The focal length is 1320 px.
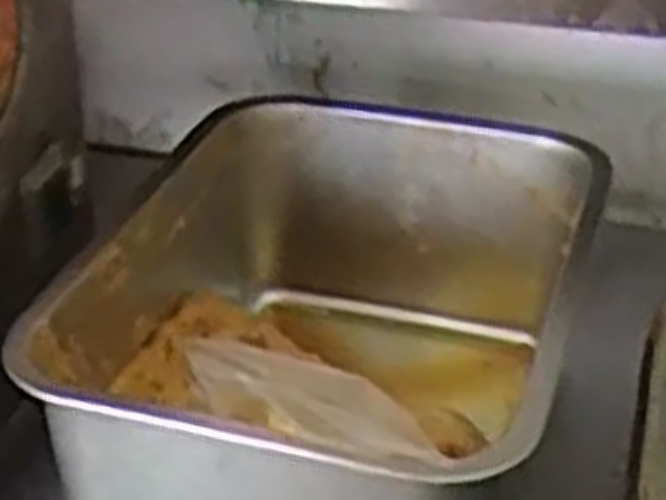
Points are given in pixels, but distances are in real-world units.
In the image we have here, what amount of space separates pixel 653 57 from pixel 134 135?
1.567 ft

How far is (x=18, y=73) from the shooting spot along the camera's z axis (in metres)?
0.724

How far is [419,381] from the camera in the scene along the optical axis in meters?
0.902

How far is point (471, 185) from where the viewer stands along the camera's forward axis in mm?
893

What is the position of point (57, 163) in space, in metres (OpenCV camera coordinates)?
(-0.172, -0.054, 0.819)

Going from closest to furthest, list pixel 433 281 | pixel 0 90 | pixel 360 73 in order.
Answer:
pixel 0 90 < pixel 433 281 < pixel 360 73

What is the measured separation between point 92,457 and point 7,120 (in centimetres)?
18.8

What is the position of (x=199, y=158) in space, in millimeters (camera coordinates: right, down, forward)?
(-86, -59, 846)

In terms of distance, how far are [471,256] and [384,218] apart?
0.220 ft

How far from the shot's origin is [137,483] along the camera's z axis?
0.644 m

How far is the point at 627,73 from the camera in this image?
105.2 centimetres

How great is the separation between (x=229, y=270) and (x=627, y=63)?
1.185ft

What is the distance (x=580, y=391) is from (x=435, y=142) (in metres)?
0.190

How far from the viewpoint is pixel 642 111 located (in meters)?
1.074

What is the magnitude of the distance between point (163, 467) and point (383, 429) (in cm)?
11.9

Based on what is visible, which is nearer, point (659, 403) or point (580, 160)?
point (659, 403)

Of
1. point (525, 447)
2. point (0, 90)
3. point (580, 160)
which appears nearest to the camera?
point (525, 447)

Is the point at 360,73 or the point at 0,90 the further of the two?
the point at 360,73

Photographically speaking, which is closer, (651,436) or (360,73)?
(651,436)

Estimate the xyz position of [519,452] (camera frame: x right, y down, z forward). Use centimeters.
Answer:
(8.2, 8.9, 58.7)

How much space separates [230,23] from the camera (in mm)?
1090

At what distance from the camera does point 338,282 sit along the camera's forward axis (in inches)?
38.03

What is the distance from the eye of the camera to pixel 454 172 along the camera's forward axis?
0.897 m
